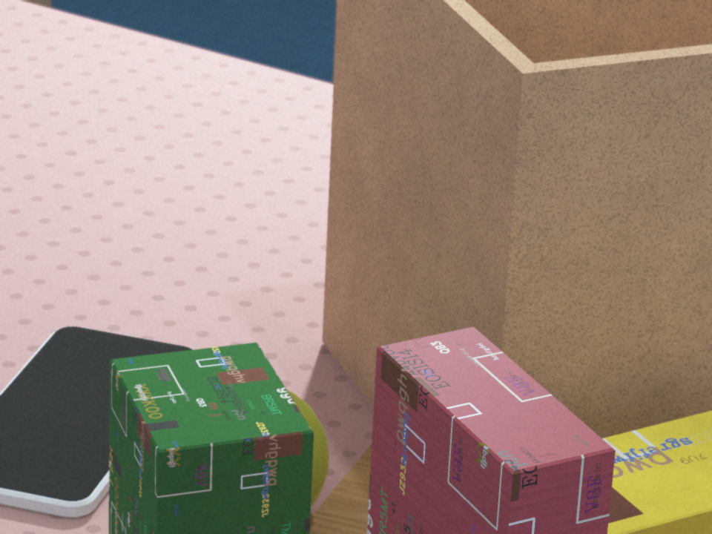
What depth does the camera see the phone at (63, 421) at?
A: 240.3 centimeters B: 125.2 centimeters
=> B
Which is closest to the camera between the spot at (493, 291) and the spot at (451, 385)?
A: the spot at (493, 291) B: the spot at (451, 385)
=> B
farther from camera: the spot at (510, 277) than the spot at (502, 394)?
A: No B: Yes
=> B
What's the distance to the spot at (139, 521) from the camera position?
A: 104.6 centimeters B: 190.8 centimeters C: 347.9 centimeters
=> A
